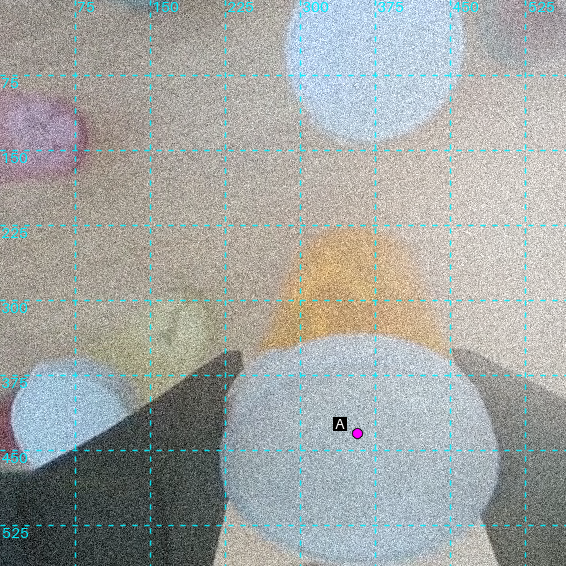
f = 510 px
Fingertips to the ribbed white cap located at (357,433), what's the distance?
0.033m.
